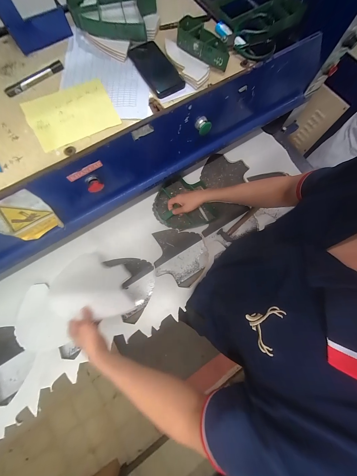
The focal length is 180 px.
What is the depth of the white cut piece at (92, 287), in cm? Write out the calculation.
Edge pixels: (49, 302), (134, 302)
Physical size ≈ 25.2 cm
Size in the image = 134 - 49 = 85 px
Depth = focal length · physical size / size in the image = 180 · 25.2 / 85 = 53.4 cm
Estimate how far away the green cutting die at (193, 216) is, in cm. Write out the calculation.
Edge pixels: (152, 209), (215, 209)
Physical size ≈ 24.1 cm
Size in the image = 215 - 152 = 63 px
Depth = focal length · physical size / size in the image = 180 · 24.1 / 63 = 68.9 cm
